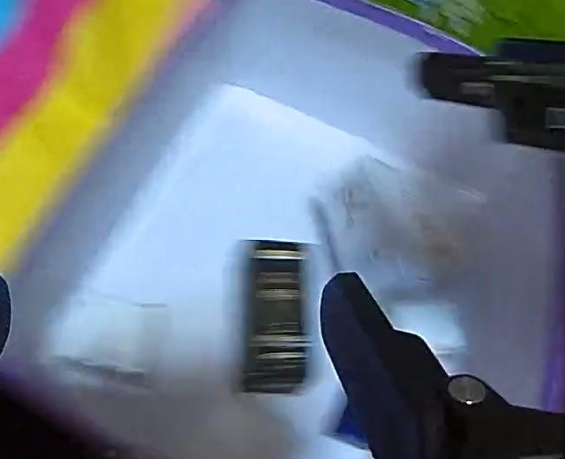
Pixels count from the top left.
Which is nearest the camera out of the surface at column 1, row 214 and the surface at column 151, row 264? the surface at column 1, row 214
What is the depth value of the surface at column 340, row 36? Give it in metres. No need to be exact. ~0.36 meters
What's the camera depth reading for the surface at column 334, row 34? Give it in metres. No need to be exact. ~0.36 meters
